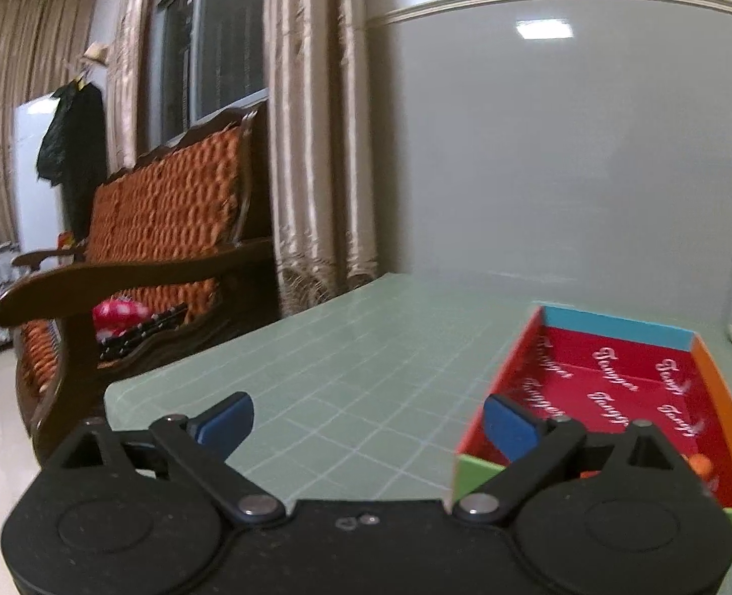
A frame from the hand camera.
Operator: Which of pixel column 644, row 194 and pixel column 418, row 392 is at the greater distance from the camera?
Robot: pixel column 644, row 194
Operator: Which of pixel column 235, row 588 and pixel column 396, row 158 is at the greater distance from the camera?
Robot: pixel column 396, row 158
Operator: Which of pixel column 666, row 308 and pixel column 357, row 405 is at the greater distance from the camera?
Robot: pixel column 666, row 308
Operator: If I drew a straight line from pixel column 138, row 258 to pixel column 235, row 588, how long would it be, in centimetres?
Robot: 126.1
